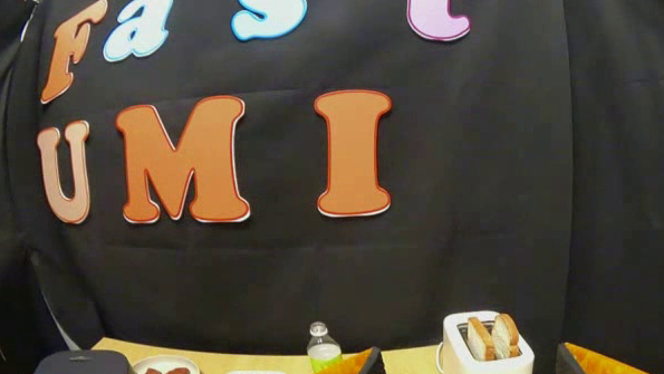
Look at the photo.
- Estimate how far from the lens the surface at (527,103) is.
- Roughly 74.6 cm
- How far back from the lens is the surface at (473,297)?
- Roughly 79.3 cm
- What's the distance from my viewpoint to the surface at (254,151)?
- Roughly 78.3 cm
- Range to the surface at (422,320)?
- Roughly 81.4 cm
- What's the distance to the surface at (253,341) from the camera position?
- Roughly 84.2 cm
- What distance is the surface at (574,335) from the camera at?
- Roughly 69.5 cm
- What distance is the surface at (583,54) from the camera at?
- Roughly 70.4 cm
